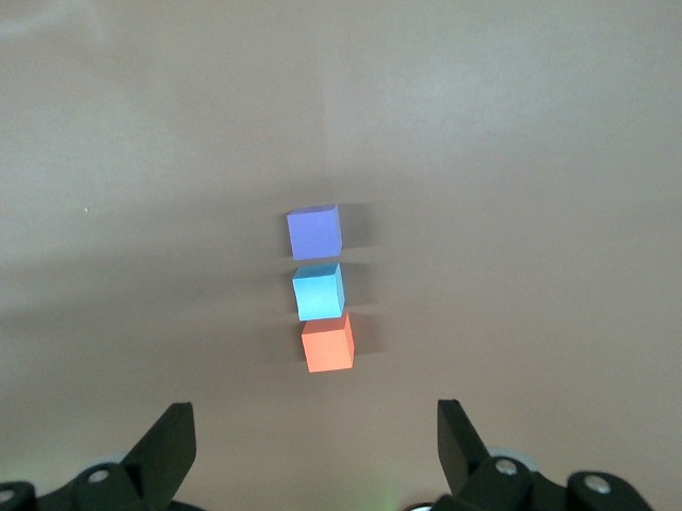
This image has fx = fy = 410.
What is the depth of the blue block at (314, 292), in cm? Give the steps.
Real span: about 6.3 cm
Opposite edges: (295, 295), (342, 289)
Span in the image = sqrt((342 - 295)^2 + (295 - 289)^2) = 47 px
Distance from the camera = focal length * real span / span in the image = 410 * 6.3 / 47 = 55.0 cm
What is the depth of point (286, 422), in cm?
69.0
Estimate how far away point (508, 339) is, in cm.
61.6
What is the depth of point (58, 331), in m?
0.67
